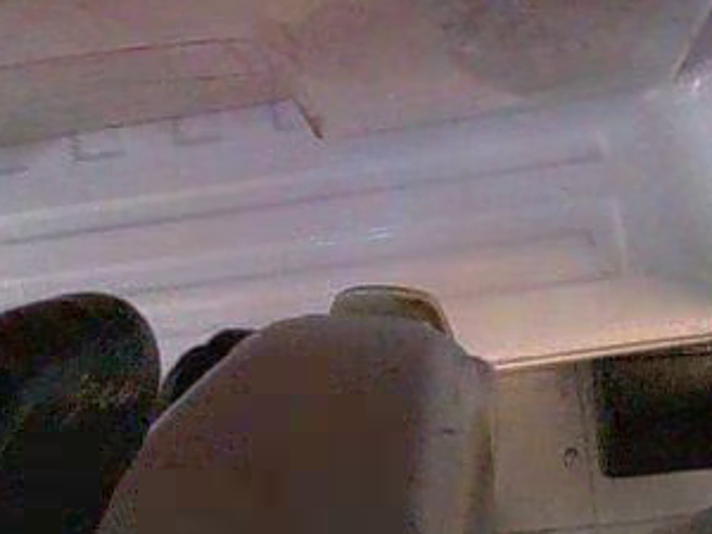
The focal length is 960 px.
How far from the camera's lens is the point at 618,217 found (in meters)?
0.417

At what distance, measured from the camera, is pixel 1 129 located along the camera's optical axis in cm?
44.9

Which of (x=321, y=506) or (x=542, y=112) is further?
(x=542, y=112)

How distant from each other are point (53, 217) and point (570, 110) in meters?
0.246

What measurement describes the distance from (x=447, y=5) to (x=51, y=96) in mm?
181

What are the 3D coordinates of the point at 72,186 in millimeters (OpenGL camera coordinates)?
(-133, 38, -461)

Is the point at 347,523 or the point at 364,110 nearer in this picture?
the point at 347,523

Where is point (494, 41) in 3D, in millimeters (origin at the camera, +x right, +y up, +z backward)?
(56, 90, -379)

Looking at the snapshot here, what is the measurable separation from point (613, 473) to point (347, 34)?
266mm

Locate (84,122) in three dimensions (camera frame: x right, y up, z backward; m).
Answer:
(-0.124, 0.066, -0.445)

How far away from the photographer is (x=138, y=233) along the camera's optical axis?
17.87 inches

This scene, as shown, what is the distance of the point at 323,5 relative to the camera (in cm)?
35.1

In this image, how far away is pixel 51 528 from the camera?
8.2cm

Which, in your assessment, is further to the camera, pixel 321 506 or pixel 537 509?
pixel 537 509

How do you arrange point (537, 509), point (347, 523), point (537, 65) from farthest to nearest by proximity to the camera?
point (537, 509) > point (537, 65) > point (347, 523)

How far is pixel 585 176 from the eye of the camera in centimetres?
42.1

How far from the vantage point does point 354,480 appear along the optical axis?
13.4 cm

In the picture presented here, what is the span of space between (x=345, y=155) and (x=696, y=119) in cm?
15.4

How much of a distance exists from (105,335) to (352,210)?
34.6cm

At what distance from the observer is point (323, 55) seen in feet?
1.278

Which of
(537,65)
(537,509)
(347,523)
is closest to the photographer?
(347,523)

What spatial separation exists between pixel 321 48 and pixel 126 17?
7.7 cm

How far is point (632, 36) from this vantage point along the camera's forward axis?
37.8cm
